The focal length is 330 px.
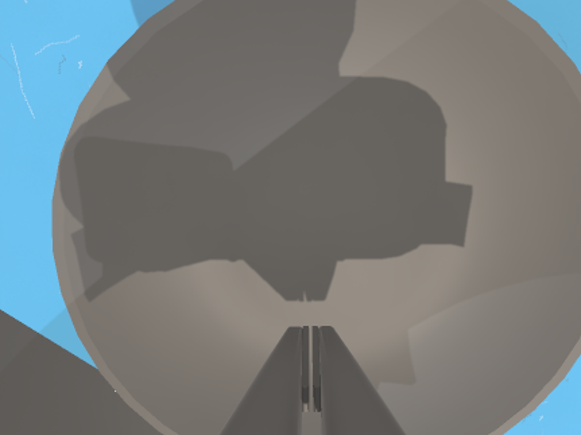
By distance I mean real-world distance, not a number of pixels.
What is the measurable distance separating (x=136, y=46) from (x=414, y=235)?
0.090 meters

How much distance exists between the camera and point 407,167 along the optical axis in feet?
0.324

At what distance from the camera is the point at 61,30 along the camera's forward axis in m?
0.099

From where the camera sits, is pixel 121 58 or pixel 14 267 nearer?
pixel 121 58

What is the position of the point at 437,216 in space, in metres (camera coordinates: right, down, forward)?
(0.047, 0.000, 0.102)

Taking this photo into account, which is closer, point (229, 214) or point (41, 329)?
point (229, 214)

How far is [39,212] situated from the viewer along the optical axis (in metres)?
0.115

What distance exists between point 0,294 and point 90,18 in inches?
3.93

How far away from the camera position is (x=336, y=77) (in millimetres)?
89

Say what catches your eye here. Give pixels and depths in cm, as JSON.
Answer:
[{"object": "bowl", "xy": [339, 199], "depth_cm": 10.3}]

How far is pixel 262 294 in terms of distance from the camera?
113mm

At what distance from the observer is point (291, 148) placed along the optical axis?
3.92 inches

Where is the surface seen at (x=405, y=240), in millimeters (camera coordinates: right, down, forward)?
(37, 7, 105)

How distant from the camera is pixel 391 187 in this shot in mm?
101

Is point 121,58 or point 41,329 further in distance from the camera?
point 41,329

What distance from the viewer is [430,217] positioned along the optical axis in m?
0.102

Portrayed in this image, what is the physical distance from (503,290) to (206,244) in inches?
3.74

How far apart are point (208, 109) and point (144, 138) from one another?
0.018 metres
